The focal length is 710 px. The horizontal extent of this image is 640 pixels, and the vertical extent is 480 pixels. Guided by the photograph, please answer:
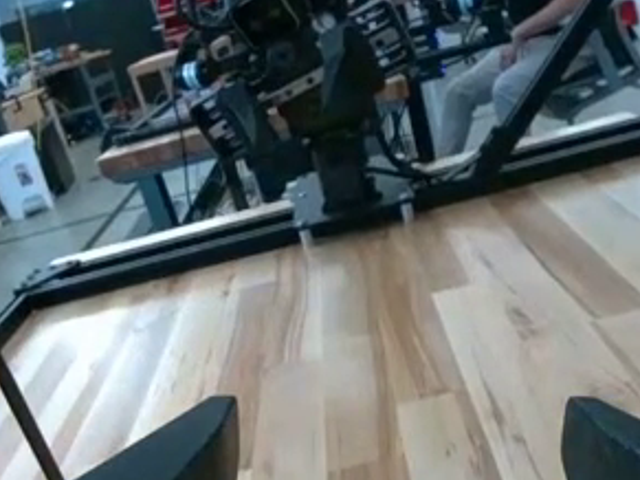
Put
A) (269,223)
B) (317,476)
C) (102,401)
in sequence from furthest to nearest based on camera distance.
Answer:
(269,223) → (102,401) → (317,476)

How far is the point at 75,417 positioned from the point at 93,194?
472.5 centimetres

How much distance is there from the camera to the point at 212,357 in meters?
0.553

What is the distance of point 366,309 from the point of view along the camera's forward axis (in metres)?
0.562

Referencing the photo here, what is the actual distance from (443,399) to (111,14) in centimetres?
490.8

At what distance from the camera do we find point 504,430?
37.3cm

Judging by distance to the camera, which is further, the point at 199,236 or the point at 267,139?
the point at 199,236

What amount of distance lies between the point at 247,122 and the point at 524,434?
0.334 meters

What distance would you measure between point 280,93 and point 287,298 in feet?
0.565

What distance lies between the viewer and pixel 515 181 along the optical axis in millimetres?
742

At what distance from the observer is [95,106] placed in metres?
4.956

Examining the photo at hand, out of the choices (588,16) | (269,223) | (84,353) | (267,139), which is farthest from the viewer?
(269,223)

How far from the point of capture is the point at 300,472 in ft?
1.264

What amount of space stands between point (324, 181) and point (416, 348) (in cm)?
30.3

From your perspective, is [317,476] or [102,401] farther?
[102,401]

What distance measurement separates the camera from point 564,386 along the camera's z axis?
1.298 feet

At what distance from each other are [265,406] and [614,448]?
0.394 meters

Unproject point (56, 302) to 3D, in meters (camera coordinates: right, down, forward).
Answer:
(-0.287, 0.069, 0.781)

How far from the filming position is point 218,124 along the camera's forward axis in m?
0.597

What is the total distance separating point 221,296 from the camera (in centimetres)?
67.5

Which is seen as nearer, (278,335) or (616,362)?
(616,362)

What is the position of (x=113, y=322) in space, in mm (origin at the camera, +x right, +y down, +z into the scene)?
(-198, 80, 686)

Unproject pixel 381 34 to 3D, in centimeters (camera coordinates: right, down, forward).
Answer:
(4.8, -15.7, 56.5)
